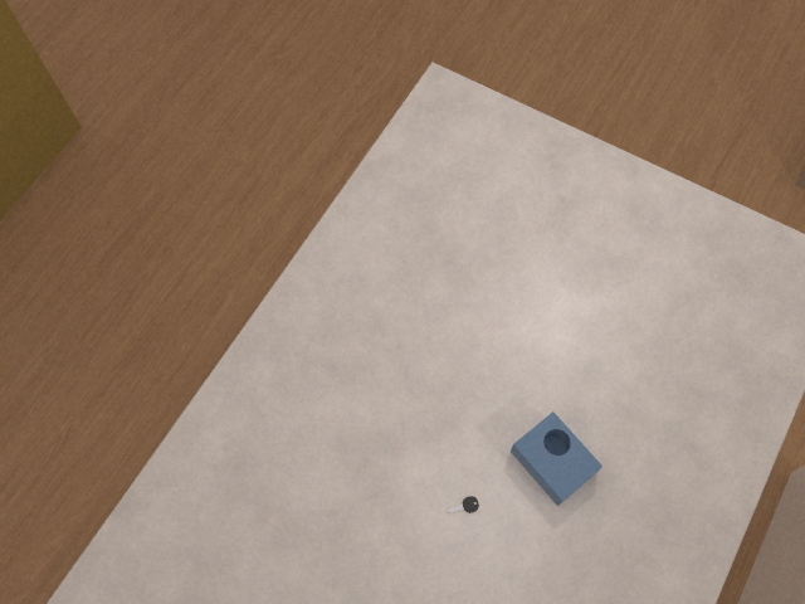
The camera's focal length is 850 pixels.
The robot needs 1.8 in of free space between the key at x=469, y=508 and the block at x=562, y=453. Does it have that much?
yes

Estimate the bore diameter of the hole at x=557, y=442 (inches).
1.4 in

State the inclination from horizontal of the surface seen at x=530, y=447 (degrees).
0°

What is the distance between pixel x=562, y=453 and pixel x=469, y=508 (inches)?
5.7 in

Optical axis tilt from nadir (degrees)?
24°

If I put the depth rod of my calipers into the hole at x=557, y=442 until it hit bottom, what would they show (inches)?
1.4 in

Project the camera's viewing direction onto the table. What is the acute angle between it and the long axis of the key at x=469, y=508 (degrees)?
76°

